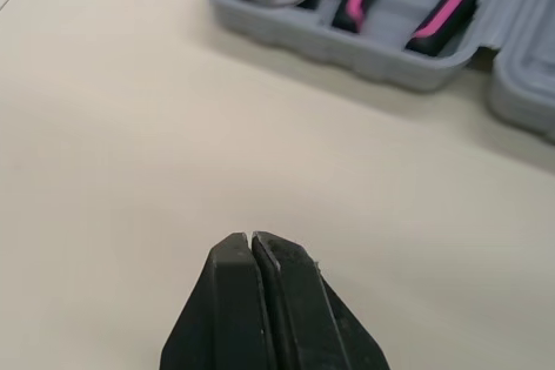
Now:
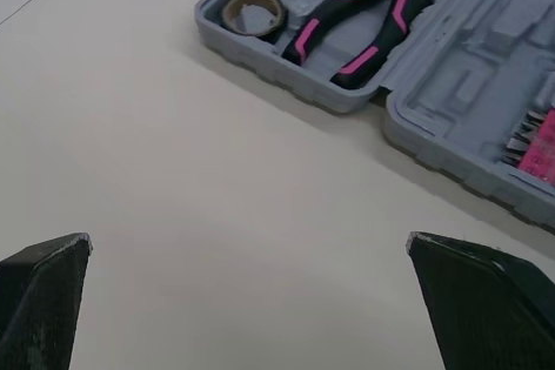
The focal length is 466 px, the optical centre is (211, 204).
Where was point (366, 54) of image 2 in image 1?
[450, 4]
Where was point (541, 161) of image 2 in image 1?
out of view
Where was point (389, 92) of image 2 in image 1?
[496, 52]
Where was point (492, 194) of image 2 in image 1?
out of view
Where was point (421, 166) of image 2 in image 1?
[553, 146]
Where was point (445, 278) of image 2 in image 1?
on the gripper
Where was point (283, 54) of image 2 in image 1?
[334, 23]
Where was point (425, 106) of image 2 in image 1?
[541, 60]
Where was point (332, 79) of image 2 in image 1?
[407, 46]
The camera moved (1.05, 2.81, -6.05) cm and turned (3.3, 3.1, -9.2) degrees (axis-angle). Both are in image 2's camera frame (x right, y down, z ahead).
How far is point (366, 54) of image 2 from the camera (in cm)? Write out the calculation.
In image 1: (450, 4)
Lens distortion: small
Corrected for the turn = (450, 4) rotated by (-3.3, -3.1, 9.2) degrees = (440, 76)
Disparity in x = 440 - 366 = 74 px
Pixels from centre = 440 - 211 = 229 px
Depth = (focal length × move right - pixels from centre × move ahead) / disparity = (466 × 1.05 - 229 × (-6.05)) / 74 = (489.3 - (-1385.45)) / 74 = 1874.75 / 74 = 25.3 cm
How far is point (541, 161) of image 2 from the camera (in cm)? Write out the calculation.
In image 1: out of view, so can't triangulate
Estimated depth ≈ 21.4 cm
